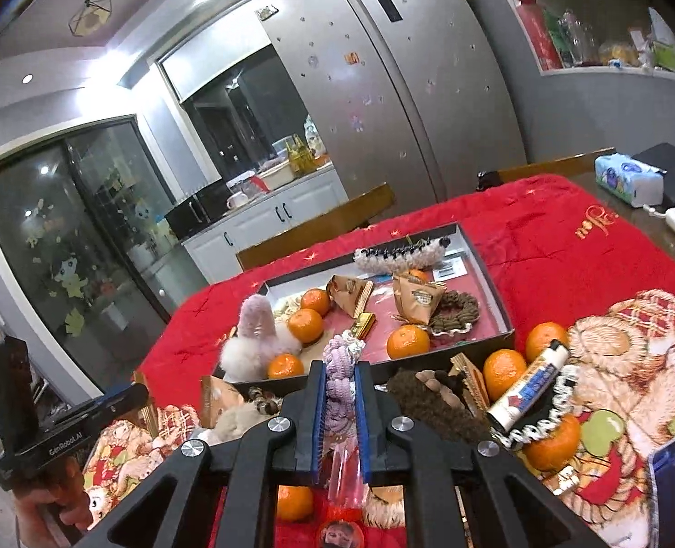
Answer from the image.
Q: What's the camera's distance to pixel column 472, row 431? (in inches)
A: 5.1in
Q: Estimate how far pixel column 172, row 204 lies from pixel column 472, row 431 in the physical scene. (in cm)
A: 258.8cm
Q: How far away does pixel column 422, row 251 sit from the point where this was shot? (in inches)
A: 13.0in
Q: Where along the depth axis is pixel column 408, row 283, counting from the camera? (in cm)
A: 25.5cm
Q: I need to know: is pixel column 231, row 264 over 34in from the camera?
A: yes
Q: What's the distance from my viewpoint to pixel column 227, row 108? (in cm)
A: 184.0cm
